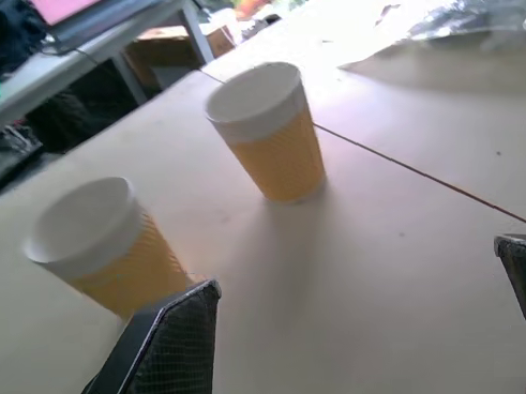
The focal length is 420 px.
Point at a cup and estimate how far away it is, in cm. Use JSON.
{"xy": [259, 111], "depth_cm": 27.5}
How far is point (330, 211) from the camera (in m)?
0.32
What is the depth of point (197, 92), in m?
0.54
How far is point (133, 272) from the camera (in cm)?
25.7
